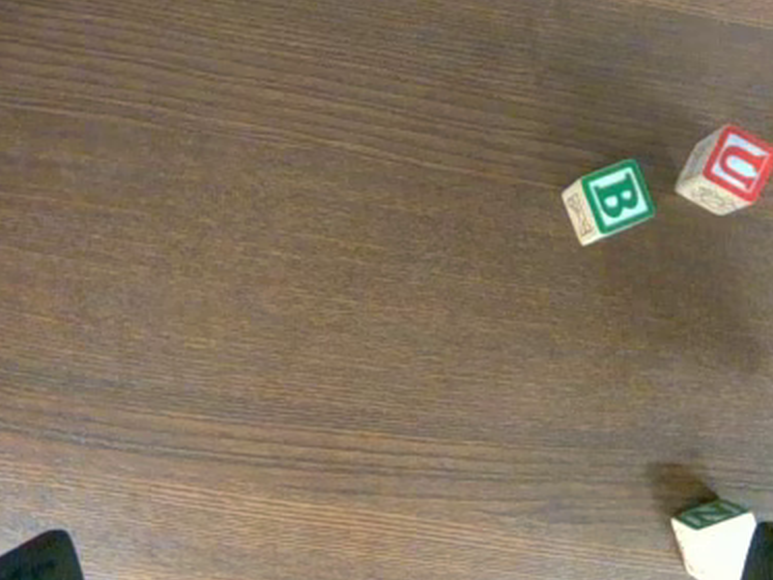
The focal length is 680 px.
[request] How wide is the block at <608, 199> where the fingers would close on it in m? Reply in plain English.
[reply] The width across the block at <608, 199> works out to 0.037 m.
